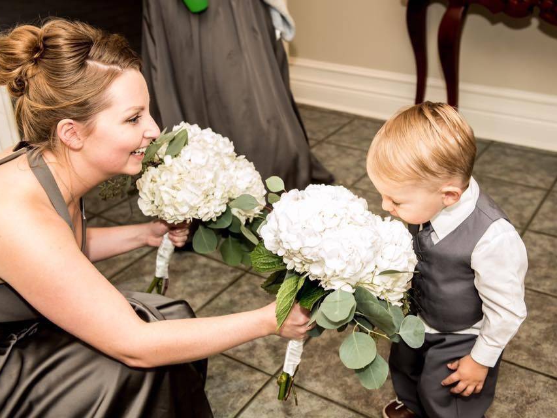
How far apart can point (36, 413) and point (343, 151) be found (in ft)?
8.03

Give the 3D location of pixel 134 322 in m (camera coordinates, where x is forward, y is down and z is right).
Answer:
(1.28, 0.23, -0.30)

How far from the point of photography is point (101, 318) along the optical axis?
1.27m

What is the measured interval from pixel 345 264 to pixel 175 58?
5.71ft

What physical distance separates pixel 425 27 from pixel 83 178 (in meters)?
2.52

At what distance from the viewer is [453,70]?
3275mm

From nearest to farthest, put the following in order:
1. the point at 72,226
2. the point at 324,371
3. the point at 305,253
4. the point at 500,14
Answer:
the point at 305,253, the point at 72,226, the point at 324,371, the point at 500,14

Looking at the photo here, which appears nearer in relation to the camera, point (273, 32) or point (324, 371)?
point (324, 371)

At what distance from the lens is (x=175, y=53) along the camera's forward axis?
2585 millimetres

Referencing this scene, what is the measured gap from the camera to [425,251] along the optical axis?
1403 mm

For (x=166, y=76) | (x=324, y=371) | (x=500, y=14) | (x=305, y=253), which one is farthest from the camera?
(x=500, y=14)

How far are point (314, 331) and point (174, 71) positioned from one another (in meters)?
1.62

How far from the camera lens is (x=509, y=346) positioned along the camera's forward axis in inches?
80.6

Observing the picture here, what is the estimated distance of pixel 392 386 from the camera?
190cm

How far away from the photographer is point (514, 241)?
4.31ft

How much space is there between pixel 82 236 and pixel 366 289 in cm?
80

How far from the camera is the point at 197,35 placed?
257 cm

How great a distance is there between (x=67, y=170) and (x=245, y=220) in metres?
0.47

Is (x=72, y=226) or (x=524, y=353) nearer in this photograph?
(x=72, y=226)

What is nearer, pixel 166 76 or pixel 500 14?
pixel 166 76

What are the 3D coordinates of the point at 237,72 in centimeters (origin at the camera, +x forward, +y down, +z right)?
(261, -58, -17)

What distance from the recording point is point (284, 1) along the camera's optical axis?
2.72 m

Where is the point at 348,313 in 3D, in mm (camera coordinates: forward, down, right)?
(1152, 194, 130)
